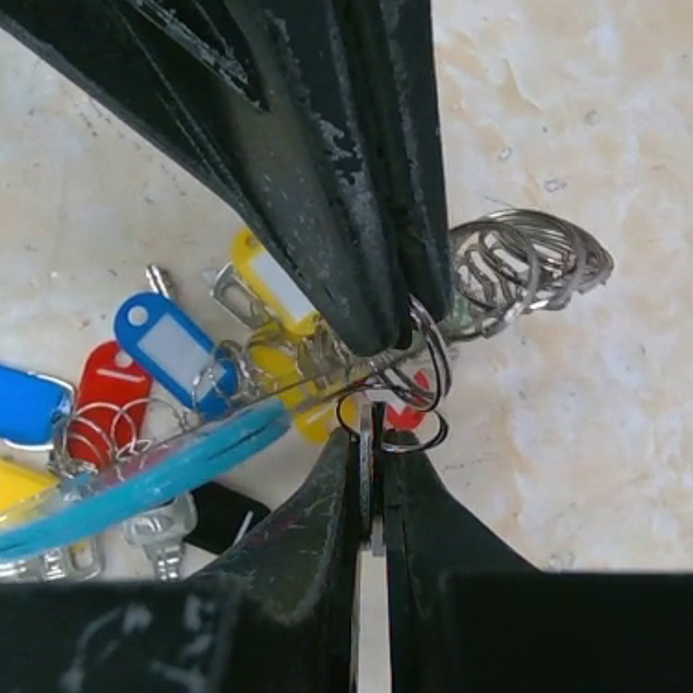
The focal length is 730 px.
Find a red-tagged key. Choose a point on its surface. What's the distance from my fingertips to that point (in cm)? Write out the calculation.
Where the fingertips would meet: at (382, 444), depth ≈ 14.9 cm
Red-tagged key: at (115, 381), depth ≈ 24.1 cm
Ahead = object depth - fingertip depth = 24.1 - 14.9 = 9.2 cm
Right of the fingertips ≈ -9.1 cm
Down from the fingertips ≈ -0.8 cm
Distance = √(ahead² + right² + down²) = √(9.2² + (-9.1)² + (-0.8)²) = 13.0 cm
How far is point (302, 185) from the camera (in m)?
0.080
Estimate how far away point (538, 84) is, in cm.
30.9
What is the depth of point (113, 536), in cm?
23.8
